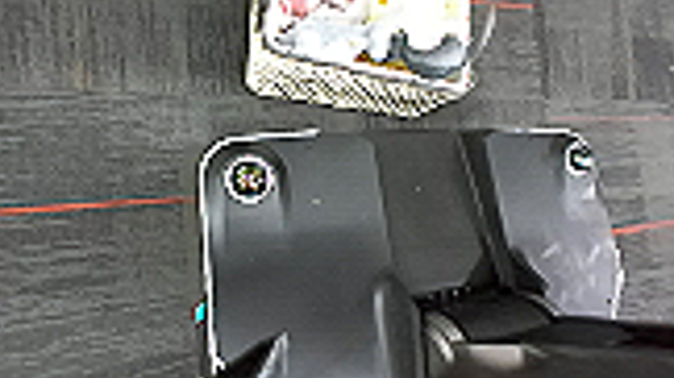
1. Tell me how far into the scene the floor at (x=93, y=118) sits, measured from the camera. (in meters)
Depth: 0.619 m.
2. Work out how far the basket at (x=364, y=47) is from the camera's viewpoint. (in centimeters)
I'd estimate 62.6 cm.
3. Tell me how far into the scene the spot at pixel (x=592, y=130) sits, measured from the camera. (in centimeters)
105.6 cm or so.
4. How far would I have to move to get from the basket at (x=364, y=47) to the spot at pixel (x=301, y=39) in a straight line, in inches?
That's roughly 4.4 in.
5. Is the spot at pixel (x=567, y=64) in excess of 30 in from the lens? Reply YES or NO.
YES
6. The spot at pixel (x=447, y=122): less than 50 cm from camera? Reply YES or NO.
NO
